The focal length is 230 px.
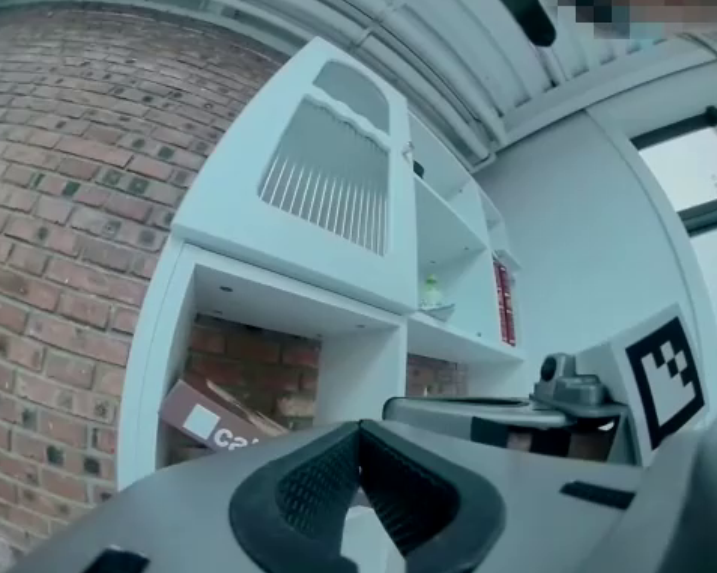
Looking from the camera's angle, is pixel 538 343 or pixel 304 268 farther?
pixel 538 343

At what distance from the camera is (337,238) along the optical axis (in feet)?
0.854

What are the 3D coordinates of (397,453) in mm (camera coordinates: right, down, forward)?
(15, 63, 71)

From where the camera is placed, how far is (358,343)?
1.204 ft

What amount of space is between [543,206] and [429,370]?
44.34 inches

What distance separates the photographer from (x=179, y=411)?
0.390 ft

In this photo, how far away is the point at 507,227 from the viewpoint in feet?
3.901

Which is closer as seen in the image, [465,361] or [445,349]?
[445,349]

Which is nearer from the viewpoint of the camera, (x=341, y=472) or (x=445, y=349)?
(x=341, y=472)

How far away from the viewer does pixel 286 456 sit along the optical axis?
65 mm

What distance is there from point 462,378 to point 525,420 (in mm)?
1003

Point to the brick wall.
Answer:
[0, 236]

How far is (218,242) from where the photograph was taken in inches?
7.23

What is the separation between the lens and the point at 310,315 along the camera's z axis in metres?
0.297

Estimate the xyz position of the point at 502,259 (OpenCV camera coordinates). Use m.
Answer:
(0.500, -0.104, 0.717)

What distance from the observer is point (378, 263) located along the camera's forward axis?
289 mm

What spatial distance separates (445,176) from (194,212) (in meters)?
0.839
